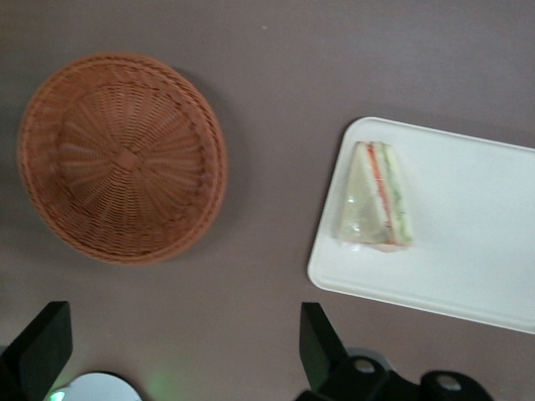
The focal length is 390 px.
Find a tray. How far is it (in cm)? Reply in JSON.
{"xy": [469, 266], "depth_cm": 57.0}
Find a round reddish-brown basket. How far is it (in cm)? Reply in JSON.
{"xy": [124, 168], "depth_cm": 57.8}
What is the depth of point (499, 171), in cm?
53.1
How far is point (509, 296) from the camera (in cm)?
57.5
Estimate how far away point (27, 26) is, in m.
0.550
